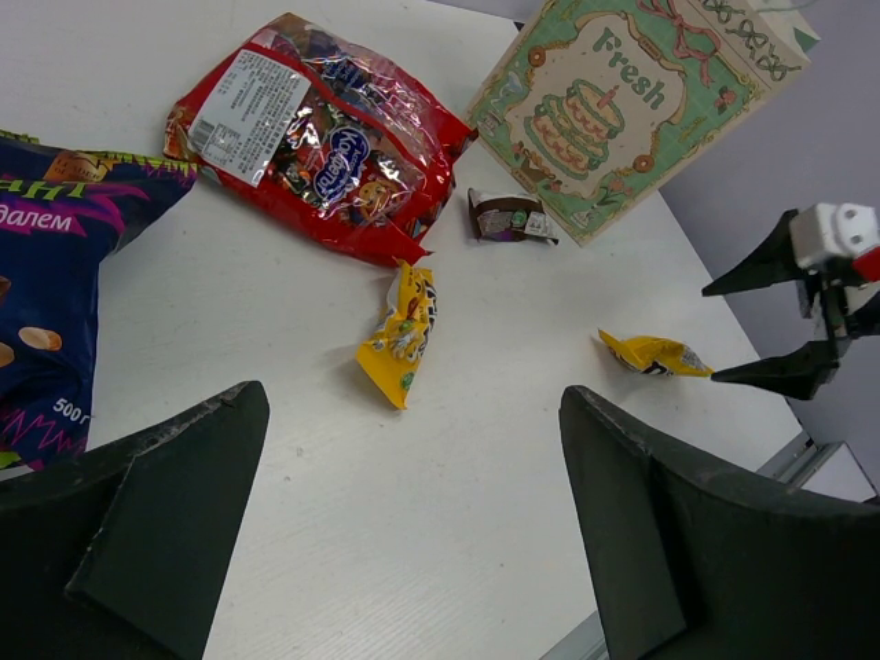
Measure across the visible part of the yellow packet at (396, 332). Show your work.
Real size ~ 3.9 cm
Opposite edges: (378, 326), (426, 343)
Apparent size = sqrt((426 - 378)**2 + (343 - 326)**2) = 51 px
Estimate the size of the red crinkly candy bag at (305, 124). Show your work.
Real size ~ 21.5 cm
Opposite edges: (209, 73), (447, 200)
Apparent size = sqrt((447 - 209)**2 + (200 - 73)**2) = 270 px
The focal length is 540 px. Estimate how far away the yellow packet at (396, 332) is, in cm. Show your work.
Distance from the camera = focal length * real size / apparent size = 540 * 3.9 / 51 = 41.3 cm
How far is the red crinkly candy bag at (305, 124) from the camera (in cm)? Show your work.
Distance from the camera = focal length * real size / apparent size = 540 * 21.5 / 270 = 43.0 cm
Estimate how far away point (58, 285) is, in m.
0.250
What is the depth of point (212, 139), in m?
0.402
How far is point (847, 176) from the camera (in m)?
0.669
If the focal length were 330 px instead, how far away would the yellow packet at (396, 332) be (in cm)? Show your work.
Distance from the camera = focal length * real size / apparent size = 330 * 3.9 / 51 = 25.2 cm
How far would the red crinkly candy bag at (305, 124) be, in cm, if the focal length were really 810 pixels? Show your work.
Distance from the camera = focal length * real size / apparent size = 810 * 21.5 / 270 = 64.5 cm
